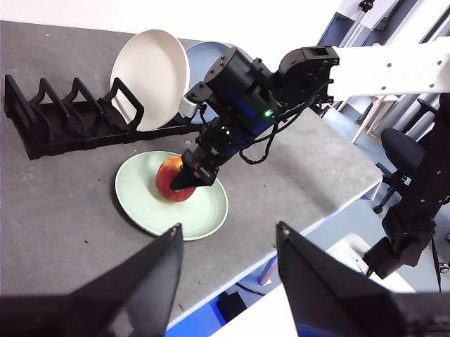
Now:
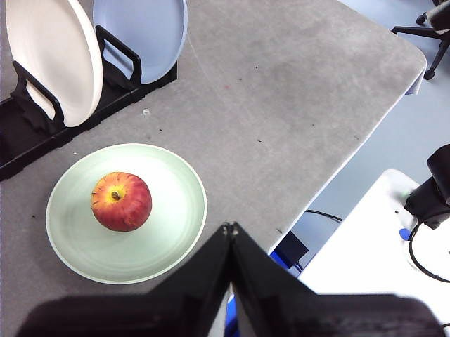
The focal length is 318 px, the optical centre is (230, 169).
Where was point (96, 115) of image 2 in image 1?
[156, 131]
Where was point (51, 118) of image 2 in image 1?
[128, 121]
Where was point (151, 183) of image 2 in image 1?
hidden
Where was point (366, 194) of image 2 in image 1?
[336, 242]
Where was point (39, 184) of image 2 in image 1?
[107, 161]
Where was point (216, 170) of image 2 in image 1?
[232, 194]
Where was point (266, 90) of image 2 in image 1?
[272, 157]
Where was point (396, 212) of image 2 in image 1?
[357, 260]
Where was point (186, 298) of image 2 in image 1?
on the gripper
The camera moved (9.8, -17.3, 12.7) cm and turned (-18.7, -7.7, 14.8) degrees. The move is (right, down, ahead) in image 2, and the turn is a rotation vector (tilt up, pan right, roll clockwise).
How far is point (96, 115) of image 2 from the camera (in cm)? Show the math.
Match in image 1: (156, 131)
Lens distortion: small
Without the rotation = (156, 131) rotated by (18.7, 7.7, -14.8) degrees = (174, 38)
Shift in x = 174 − 96 = 78 px
Pixels from centre = 174 − 230 = -56 px
Depth = (focal length × move right − pixels from centre × move ahead) / shift = (318 × 9.8 − (-56) × 12.7) / 78 = (3116.4 − (-711.2)) / 78 = 3827.6 / 78 = 49.1 cm
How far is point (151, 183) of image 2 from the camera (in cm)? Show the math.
Match in image 1: hidden, so can't triangulate
Estimated depth ≈ 45.9 cm
